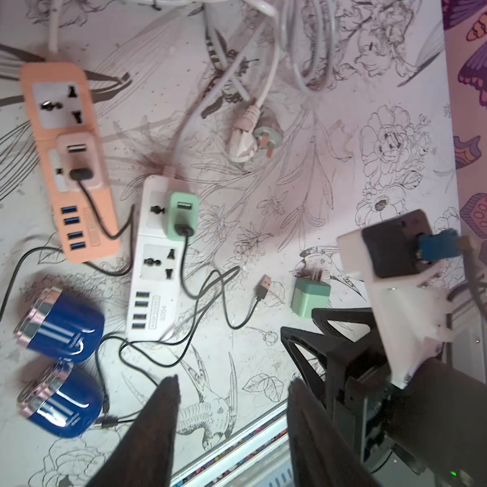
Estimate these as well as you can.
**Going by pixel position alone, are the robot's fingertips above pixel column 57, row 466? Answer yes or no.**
Yes.

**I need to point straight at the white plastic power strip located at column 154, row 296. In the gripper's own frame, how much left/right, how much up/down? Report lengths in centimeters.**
8.3cm to the left; 8.9cm down.

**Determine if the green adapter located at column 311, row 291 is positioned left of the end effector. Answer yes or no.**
No.

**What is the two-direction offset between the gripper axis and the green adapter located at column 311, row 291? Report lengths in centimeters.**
9.9cm to the right; 13.0cm down.

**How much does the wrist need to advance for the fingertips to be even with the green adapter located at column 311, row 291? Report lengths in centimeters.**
Approximately 22.6cm.

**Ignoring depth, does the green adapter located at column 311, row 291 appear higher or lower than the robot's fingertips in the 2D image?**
Higher.

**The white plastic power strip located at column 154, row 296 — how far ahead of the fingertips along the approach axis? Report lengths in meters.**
Approximately 0.164m.

